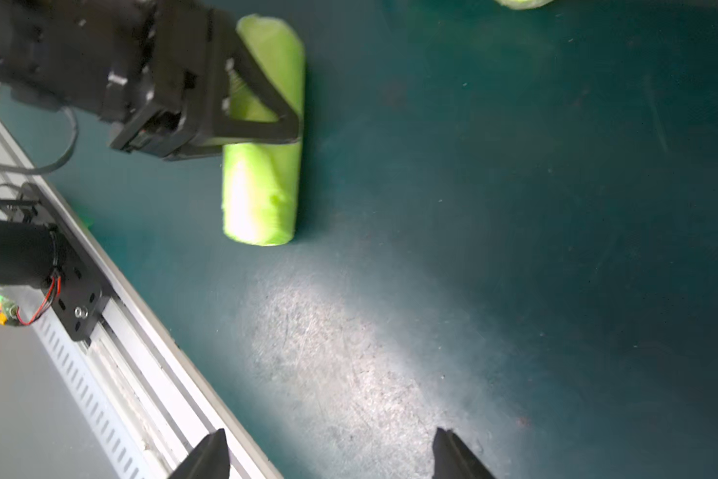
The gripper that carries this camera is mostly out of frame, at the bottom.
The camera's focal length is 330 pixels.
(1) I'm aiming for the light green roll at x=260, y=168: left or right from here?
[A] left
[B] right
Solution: A
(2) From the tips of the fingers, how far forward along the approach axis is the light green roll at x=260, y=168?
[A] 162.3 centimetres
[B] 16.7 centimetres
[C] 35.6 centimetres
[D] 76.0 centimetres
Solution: B
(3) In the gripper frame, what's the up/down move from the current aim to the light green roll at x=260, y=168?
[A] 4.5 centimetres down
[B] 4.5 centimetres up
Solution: B
